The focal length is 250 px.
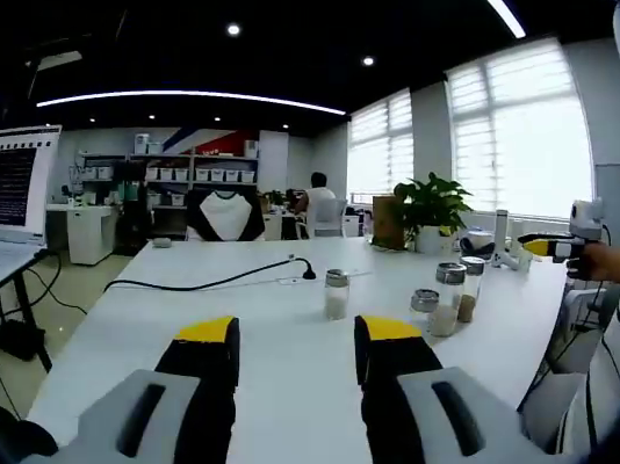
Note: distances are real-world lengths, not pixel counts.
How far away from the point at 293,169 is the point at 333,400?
5.589 metres

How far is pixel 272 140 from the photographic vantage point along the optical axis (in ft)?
16.904

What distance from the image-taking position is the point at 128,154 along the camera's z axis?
3.779 m

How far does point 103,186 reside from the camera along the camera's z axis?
3.645 metres

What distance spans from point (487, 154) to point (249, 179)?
4329 mm

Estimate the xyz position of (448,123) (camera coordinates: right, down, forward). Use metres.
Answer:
(1.666, -1.237, 2.344)

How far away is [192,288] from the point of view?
50.9 cm

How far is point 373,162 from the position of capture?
3.853 metres

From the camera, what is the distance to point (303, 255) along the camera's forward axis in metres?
0.943

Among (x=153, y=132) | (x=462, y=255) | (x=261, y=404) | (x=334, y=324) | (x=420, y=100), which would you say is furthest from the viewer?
(x=153, y=132)

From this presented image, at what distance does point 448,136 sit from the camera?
2.380 metres

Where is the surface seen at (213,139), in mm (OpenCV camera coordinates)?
(-2108, -1982, 4739)

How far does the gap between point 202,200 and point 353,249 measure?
33.32 inches

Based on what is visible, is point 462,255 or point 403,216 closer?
point 462,255

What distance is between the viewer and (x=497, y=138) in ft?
5.984

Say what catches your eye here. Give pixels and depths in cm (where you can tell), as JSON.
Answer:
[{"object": "black cable", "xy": [210, 283]}, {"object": "lone small shaker", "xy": [336, 294], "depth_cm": 43.2}, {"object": "white table", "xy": [268, 318], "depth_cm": 42.8}]

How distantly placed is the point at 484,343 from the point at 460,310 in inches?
3.88

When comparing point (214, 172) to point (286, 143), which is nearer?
point (214, 172)
